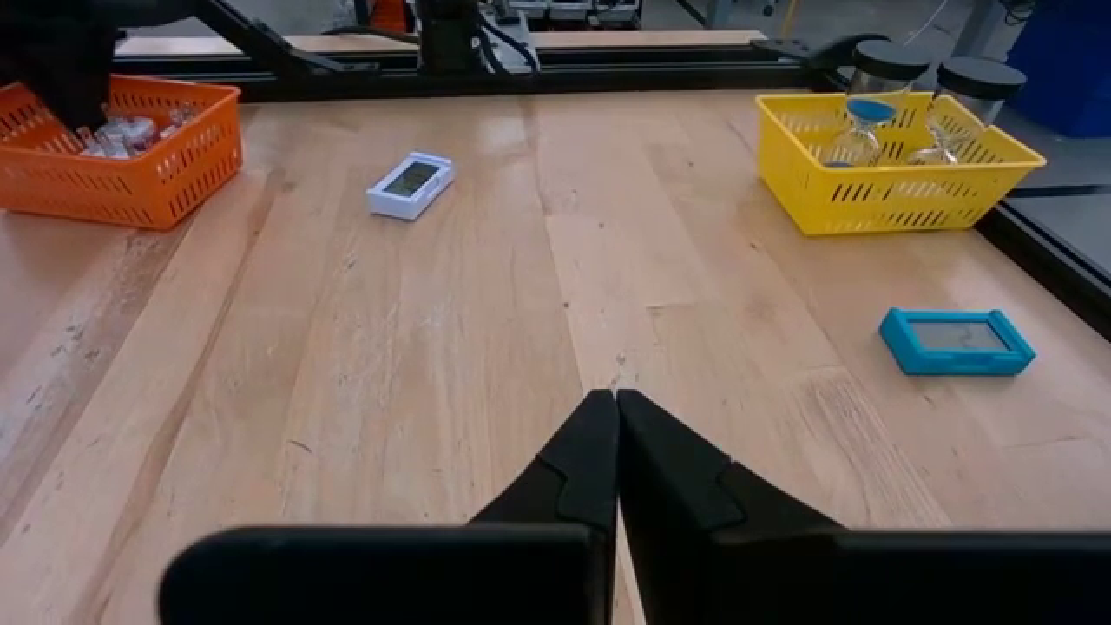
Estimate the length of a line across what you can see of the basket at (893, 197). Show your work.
Real size ≈ 8.3 cm
Edges: (900, 113), (900, 230)
Size in pixels = 230 - 113 = 117 px
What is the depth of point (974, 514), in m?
0.238
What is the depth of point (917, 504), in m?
0.241
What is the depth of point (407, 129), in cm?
47.8
